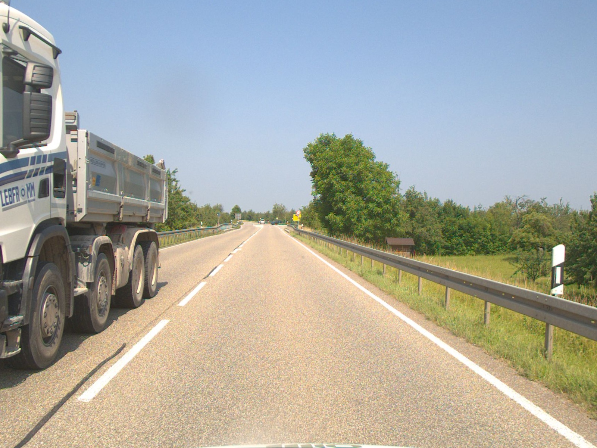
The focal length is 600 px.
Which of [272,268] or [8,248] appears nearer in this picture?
[8,248]

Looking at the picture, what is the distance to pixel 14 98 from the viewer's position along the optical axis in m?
7.55

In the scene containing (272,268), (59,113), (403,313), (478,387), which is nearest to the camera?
(478,387)

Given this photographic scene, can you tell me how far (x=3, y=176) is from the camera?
584cm

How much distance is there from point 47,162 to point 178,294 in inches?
251

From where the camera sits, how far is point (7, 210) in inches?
232

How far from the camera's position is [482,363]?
21.9 feet

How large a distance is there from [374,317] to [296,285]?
15.3ft

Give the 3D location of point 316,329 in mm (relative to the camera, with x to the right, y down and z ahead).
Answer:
(251, 1439, 8652)

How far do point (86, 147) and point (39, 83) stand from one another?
1.17 meters

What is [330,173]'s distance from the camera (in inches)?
2116

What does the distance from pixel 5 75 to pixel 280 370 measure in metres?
3.98

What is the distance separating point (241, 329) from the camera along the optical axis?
847 centimetres

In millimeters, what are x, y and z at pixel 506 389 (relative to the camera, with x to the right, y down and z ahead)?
(1925, 1459, 5646)

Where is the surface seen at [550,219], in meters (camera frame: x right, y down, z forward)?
(31.69, -0.53, 76.63)

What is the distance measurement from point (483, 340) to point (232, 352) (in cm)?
325

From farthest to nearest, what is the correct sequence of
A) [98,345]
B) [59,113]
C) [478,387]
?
[59,113] → [98,345] → [478,387]

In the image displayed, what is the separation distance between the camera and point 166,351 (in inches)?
273

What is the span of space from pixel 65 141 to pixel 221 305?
202 inches

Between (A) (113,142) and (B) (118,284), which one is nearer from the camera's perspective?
(A) (113,142)

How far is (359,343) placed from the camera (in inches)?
301

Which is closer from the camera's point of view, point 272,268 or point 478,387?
point 478,387

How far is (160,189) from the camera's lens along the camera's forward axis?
12.2 m
